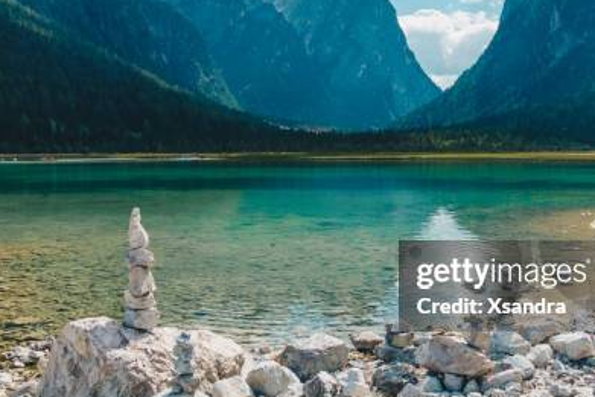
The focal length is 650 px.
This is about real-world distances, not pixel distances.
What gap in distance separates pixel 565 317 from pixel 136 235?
12.6 m

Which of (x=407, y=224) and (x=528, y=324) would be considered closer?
(x=528, y=324)

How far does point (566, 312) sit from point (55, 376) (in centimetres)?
1467

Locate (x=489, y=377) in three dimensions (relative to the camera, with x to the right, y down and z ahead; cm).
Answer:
(376, 352, 1279)

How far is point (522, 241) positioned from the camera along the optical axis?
35.5 meters

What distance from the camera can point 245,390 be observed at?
12482 millimetres

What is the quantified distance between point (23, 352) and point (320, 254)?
17843mm

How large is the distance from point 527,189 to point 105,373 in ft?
215

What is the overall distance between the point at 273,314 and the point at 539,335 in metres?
9.12

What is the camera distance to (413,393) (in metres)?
12.4

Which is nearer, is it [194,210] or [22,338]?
[22,338]

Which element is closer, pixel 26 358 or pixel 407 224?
pixel 26 358

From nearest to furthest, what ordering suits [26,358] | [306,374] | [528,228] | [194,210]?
[306,374]
[26,358]
[528,228]
[194,210]

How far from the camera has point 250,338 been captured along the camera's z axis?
19.1m

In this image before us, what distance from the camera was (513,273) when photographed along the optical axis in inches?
1047

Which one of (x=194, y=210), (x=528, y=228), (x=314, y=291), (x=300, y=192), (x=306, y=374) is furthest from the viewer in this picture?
(x=300, y=192)

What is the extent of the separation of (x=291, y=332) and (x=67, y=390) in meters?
8.34

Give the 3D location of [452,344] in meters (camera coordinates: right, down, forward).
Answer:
(3.16, 2.97, 13.29)

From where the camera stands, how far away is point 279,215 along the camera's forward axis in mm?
51636

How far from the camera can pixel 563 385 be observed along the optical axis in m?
12.4

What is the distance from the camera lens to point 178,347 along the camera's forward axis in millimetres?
11794

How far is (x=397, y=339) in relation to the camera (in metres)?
16.0

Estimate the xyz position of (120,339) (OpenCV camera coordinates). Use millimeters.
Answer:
(-3413, 2740, 12824)
